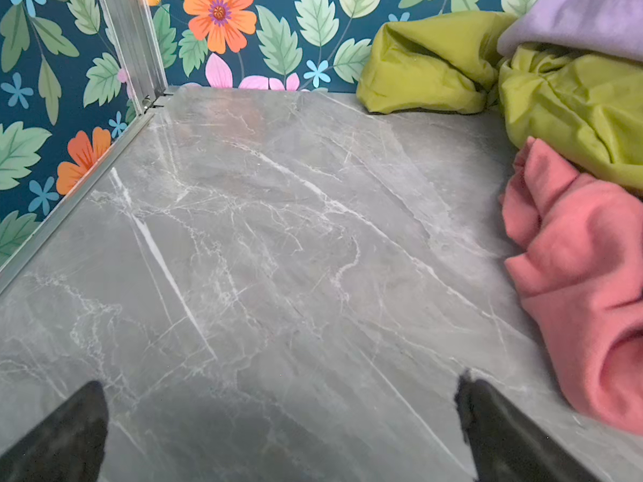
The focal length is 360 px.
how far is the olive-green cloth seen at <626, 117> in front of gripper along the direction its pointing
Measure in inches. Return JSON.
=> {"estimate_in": 5.5}
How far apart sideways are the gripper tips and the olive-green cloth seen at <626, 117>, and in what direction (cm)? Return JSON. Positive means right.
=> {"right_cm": 19.7}
